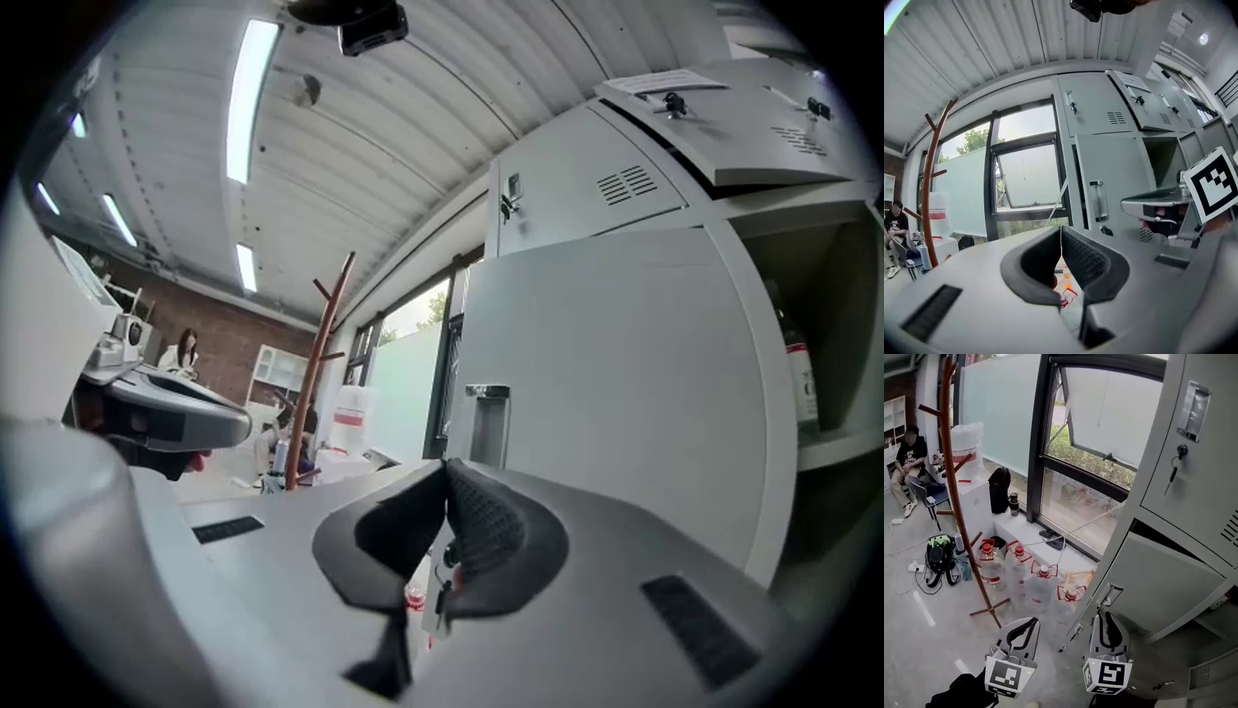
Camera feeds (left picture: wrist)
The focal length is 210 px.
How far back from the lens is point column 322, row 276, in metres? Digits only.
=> 2.767
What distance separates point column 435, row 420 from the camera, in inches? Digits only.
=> 55.9
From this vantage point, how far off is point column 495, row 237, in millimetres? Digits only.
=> 335
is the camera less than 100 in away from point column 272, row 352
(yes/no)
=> No
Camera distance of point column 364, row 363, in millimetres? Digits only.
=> 3098
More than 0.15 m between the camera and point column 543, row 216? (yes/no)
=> Yes
